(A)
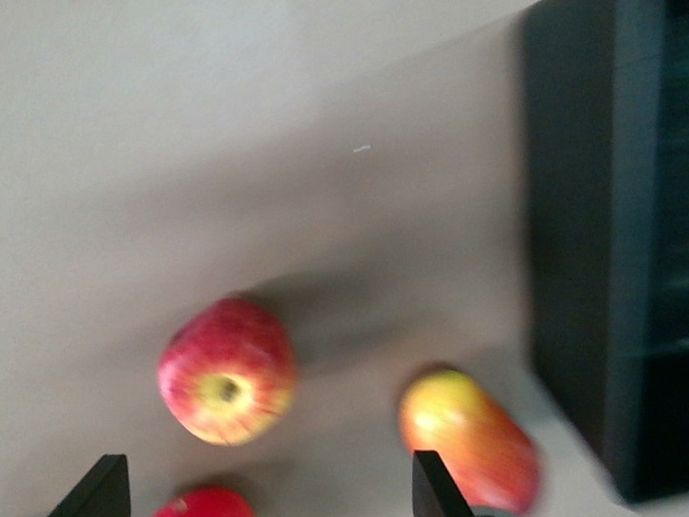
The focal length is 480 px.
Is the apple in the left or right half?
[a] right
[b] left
[b] left
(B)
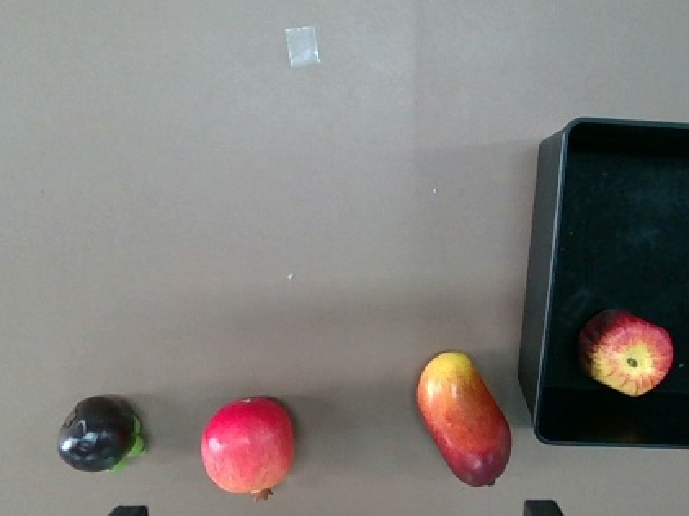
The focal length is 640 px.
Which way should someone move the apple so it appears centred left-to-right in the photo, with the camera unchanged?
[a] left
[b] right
[a] left
